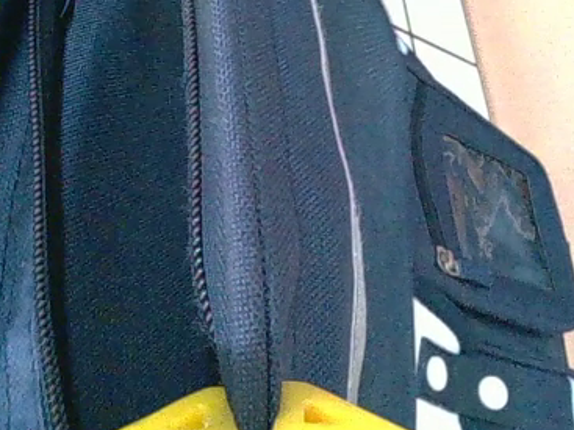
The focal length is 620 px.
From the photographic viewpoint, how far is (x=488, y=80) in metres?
0.609

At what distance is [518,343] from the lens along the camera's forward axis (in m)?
0.317

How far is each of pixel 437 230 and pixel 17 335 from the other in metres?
0.229

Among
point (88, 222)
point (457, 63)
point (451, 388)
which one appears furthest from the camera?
point (457, 63)

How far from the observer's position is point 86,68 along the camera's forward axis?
0.140 metres

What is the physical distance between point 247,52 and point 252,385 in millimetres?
53

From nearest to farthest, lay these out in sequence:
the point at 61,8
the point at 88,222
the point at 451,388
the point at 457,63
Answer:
the point at 88,222
the point at 61,8
the point at 451,388
the point at 457,63

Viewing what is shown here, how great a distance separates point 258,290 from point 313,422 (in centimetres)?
1.8

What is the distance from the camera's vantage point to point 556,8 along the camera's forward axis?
581 mm

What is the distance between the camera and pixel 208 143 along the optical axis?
0.096m

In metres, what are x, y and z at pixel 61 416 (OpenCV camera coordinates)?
(-0.038, 0.034, 0.102)

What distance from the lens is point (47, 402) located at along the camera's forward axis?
4.02 inches

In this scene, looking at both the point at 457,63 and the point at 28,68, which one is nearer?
the point at 28,68

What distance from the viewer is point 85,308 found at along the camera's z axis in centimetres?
11.6

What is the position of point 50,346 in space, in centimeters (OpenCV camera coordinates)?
(-4.1, 2.3, 10.6)

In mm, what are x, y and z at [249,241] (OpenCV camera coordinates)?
(-5, 4, 86)

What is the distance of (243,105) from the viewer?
0.315 ft

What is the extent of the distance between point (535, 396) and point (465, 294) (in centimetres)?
6.7

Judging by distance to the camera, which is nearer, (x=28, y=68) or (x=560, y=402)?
(x=28, y=68)

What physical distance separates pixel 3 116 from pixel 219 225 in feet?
0.212

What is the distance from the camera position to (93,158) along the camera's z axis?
0.425ft

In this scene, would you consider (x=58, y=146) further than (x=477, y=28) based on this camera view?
No

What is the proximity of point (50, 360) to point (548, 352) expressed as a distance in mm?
290
